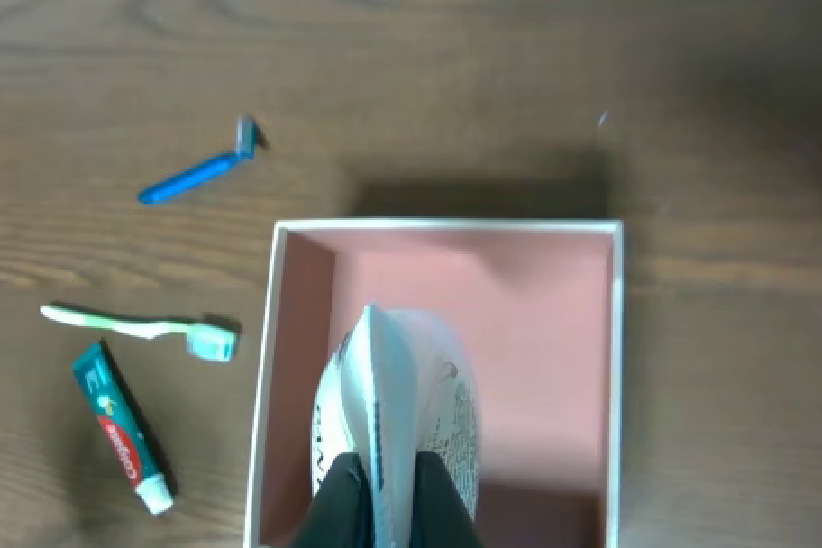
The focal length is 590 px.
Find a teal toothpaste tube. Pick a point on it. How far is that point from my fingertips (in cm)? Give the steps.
Where the fingertips would meet: at (382, 502), depth ≈ 9.5 cm
Teal toothpaste tube: at (94, 370), depth ≈ 46.5 cm
Forward = object depth - fingertip depth = 46.5 - 9.5 = 37.0 cm
Right of the fingertips ≈ -23.1 cm
Down from the fingertips ≈ 3.1 cm
Total distance = sqrt(forward^2 + right^2 + down^2) = sqrt(37.0^2 + (-23.1)^2 + 3.1^2) = 43.7 cm
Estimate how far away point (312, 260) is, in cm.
38.5
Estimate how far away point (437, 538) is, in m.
0.07
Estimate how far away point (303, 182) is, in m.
0.45
